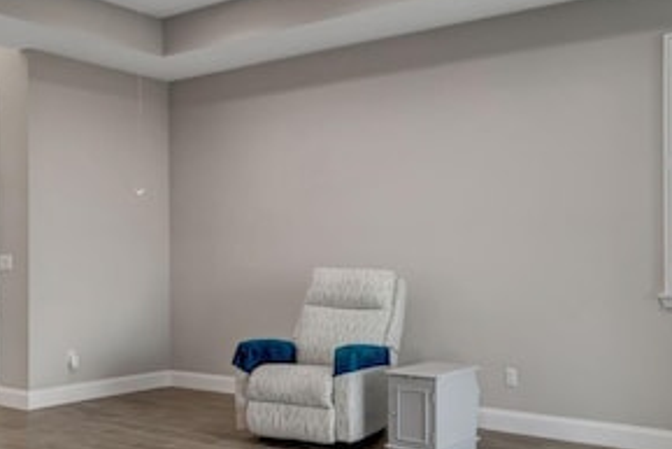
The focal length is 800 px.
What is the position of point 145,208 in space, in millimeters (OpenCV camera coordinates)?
(-1747, -153, 7307)

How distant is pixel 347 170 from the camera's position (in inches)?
248

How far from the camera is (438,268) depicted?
5771mm

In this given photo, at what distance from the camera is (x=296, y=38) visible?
5.96 meters

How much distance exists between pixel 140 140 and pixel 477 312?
353 cm

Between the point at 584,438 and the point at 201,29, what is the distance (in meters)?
4.05

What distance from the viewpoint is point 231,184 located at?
7.05 metres

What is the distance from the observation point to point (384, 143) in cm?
607

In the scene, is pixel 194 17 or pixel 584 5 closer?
pixel 584 5

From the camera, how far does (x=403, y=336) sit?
592 cm

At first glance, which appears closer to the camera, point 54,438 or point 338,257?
point 54,438

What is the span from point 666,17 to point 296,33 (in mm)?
2484

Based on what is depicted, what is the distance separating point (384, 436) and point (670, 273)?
2.13m

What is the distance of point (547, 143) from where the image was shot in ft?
17.3

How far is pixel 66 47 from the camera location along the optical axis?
6.25 meters

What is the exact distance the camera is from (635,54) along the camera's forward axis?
16.2 feet

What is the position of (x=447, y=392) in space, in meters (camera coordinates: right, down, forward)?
(0.65, 0.98, 4.74)

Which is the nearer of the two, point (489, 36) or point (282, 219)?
point (489, 36)

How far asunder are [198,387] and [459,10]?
13.2 feet

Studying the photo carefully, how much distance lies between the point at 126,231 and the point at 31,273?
1.00 m

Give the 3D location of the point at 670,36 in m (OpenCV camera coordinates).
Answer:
(2.00, -1.13, 4.82)
